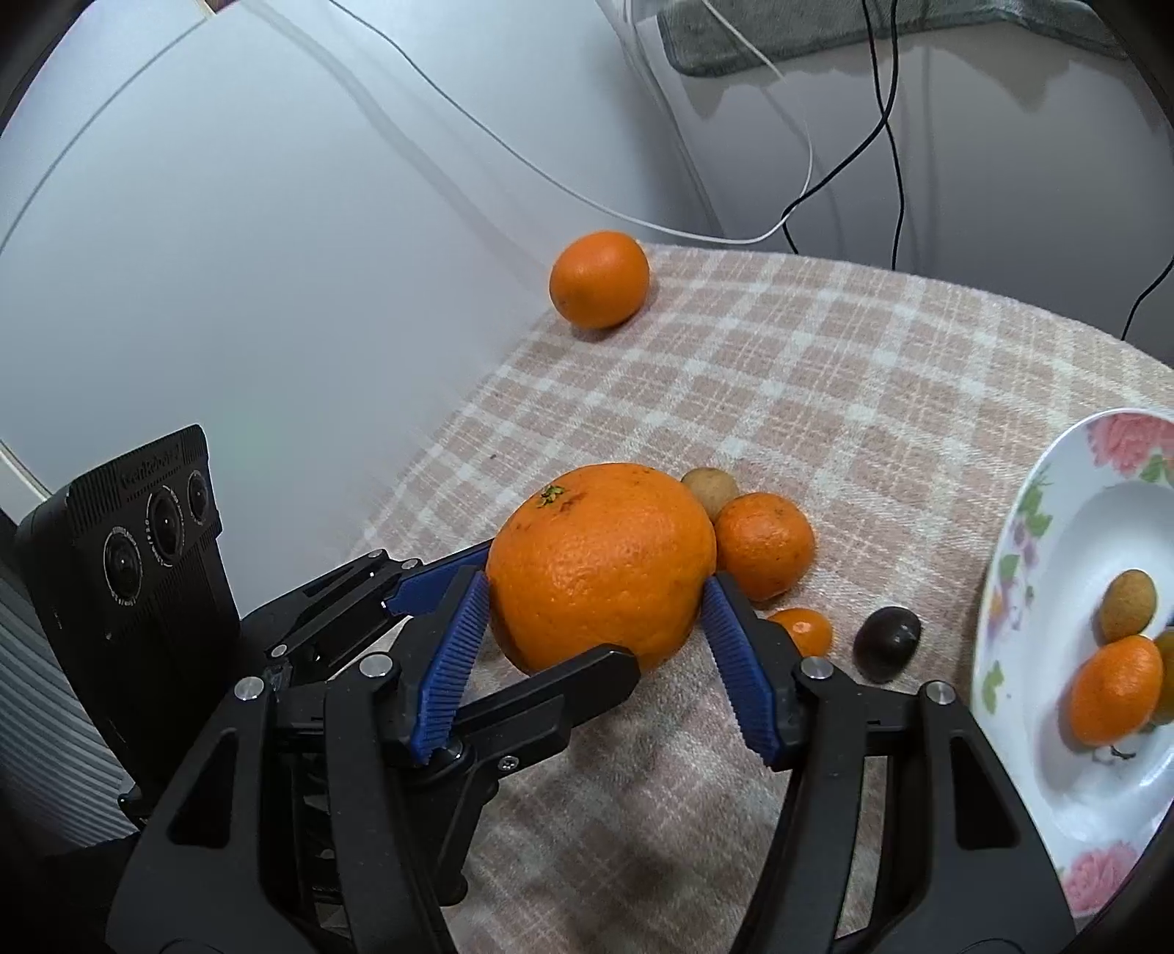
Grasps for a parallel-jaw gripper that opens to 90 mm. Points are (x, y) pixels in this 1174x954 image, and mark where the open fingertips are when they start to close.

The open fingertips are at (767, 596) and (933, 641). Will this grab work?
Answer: No

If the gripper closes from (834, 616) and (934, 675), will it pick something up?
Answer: Yes

